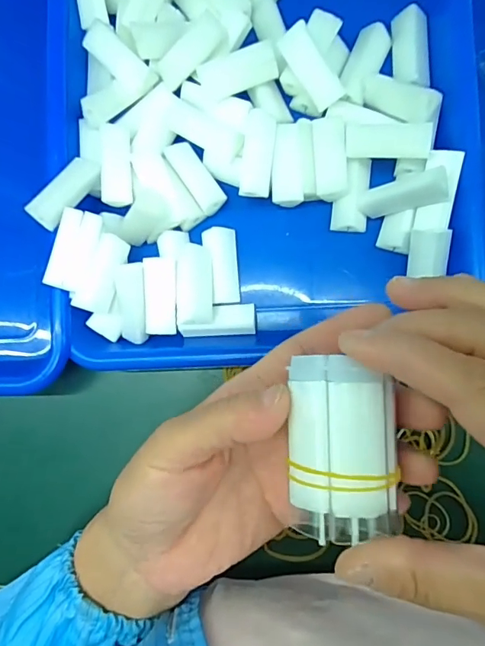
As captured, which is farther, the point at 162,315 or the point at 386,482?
the point at 162,315

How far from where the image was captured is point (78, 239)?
260mm

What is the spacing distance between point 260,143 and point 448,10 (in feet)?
0.428

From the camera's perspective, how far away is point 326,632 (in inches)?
7.86

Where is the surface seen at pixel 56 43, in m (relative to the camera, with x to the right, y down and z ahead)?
(-0.114, -0.171, 0.282)

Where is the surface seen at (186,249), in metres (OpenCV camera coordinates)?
(-0.033, -0.044, 0.273)

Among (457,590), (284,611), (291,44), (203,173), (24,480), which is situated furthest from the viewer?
(24,480)

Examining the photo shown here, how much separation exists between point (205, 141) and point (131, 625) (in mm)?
264

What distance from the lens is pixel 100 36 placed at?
277 mm

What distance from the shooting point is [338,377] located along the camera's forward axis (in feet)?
0.521

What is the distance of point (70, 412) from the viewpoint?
31.3cm

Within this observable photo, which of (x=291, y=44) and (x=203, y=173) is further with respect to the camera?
(x=203, y=173)

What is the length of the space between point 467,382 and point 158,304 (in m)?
0.182

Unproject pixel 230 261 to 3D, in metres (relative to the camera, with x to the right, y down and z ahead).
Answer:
(-0.007, -0.038, 0.283)

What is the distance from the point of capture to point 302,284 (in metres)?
0.283

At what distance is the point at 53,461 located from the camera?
1.032 ft

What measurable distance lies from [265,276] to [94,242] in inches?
4.06

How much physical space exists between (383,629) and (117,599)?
120 millimetres

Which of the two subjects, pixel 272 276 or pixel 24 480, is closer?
pixel 272 276

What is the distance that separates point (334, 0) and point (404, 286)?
0.716 feet

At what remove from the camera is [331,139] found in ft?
0.879

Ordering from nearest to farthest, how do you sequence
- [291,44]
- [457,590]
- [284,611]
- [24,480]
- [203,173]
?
[457,590], [284,611], [291,44], [203,173], [24,480]

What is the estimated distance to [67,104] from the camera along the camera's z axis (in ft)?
0.926
